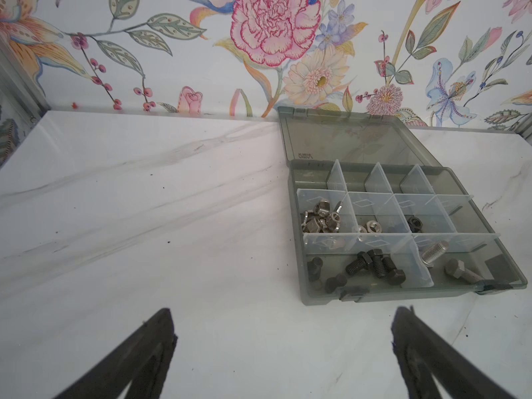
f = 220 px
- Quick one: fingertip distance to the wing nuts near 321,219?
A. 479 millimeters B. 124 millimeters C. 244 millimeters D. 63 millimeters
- C. 244 millimeters
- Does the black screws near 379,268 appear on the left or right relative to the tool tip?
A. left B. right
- B. right
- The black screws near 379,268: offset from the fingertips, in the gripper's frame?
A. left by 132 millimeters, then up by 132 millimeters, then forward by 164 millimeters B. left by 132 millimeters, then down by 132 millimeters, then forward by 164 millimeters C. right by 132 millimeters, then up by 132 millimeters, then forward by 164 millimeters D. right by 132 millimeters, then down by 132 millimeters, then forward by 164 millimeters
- D. right by 132 millimeters, then down by 132 millimeters, then forward by 164 millimeters
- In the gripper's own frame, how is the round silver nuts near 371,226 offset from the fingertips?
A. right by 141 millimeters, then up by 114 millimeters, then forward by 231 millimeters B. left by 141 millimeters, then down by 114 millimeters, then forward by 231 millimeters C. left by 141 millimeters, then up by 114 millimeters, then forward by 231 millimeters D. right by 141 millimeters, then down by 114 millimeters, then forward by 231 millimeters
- D. right by 141 millimeters, then down by 114 millimeters, then forward by 231 millimeters
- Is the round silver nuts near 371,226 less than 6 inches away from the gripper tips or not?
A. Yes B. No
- B. No
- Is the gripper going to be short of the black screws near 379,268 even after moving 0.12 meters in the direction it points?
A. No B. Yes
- B. Yes
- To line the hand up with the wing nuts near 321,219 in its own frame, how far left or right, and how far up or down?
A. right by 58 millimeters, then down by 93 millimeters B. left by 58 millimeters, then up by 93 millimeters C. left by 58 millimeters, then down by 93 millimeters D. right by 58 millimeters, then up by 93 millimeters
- A. right by 58 millimeters, then down by 93 millimeters
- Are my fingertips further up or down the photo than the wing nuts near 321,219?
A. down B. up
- A. down
